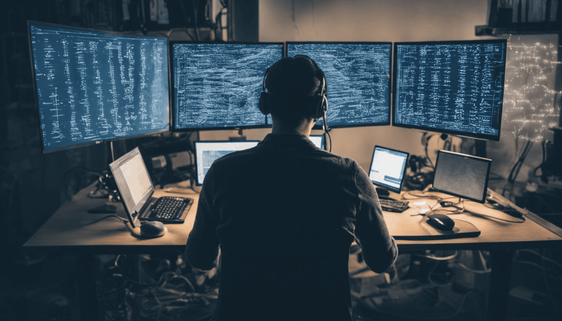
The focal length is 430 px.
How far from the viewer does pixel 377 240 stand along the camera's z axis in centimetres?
120

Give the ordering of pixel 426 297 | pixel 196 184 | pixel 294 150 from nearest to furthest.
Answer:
pixel 294 150, pixel 196 184, pixel 426 297

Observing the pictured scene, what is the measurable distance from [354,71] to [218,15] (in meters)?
1.01

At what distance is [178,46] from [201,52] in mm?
111

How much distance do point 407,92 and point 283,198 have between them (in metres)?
1.41

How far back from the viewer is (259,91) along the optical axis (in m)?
2.21

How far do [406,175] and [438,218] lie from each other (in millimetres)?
732

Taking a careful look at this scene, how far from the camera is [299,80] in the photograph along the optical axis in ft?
3.76

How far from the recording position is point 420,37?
2.71 metres

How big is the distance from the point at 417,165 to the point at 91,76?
1797mm

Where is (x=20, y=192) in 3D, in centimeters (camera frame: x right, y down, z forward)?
(-171, 21, 283)

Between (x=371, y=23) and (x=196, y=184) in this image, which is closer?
(x=196, y=184)

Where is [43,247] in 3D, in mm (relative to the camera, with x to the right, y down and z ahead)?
(-874, 321, 1593)

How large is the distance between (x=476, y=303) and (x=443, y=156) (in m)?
1.02

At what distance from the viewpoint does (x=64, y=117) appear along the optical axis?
1721 mm

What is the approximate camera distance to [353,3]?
262 centimetres

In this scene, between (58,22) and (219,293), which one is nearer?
(219,293)

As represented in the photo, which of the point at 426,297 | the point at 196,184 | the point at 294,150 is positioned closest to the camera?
the point at 294,150

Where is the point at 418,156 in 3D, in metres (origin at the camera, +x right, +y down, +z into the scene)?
(0.85, -0.03, 2.67)

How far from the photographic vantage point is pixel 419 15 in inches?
106

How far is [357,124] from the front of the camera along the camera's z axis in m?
2.31

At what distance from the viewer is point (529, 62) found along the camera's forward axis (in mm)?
2566

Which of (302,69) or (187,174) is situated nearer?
(302,69)
